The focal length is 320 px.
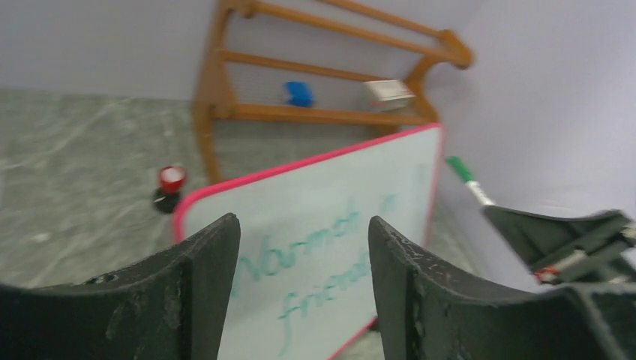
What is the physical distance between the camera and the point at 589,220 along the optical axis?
0.314 metres

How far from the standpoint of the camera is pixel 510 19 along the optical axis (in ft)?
2.305

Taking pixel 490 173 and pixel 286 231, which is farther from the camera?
pixel 490 173

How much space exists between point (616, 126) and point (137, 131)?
0.848m

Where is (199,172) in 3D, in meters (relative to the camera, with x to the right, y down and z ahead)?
(-0.206, -0.017, 0.563)

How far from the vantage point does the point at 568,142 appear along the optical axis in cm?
63.4

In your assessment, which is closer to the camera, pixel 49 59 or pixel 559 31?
pixel 49 59

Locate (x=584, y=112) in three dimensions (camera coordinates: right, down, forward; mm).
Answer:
(511, -132, 610)

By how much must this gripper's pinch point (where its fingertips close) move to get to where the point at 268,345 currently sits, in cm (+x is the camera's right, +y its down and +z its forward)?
(-4.5, 15.5, 19.0)

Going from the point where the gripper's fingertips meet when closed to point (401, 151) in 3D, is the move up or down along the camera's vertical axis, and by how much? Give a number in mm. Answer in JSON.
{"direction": "up", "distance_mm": 59}

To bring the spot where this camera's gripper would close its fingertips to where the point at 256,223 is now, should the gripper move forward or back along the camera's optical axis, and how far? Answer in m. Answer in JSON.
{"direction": "forward", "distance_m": 0.135}

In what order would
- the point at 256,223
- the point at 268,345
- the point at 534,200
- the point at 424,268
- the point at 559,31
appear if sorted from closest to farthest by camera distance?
1. the point at 424,268
2. the point at 256,223
3. the point at 268,345
4. the point at 559,31
5. the point at 534,200

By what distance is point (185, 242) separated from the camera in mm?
105

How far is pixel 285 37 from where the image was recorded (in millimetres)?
590

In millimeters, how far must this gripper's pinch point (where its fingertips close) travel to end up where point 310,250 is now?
206

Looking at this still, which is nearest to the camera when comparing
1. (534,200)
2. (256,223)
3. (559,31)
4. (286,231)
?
(256,223)

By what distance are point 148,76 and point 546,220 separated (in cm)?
64.0

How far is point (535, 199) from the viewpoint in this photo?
690mm

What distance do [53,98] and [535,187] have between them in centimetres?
92.7

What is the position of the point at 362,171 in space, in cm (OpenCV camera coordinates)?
(5.3, -1.3, 37.9)

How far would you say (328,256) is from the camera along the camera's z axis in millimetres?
376

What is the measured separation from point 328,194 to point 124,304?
290 millimetres

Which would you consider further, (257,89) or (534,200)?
(534,200)

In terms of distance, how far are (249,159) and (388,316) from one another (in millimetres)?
557

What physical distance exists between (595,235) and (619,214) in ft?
0.094

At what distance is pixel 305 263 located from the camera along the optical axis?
34.9 centimetres

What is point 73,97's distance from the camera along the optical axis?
1.774 ft
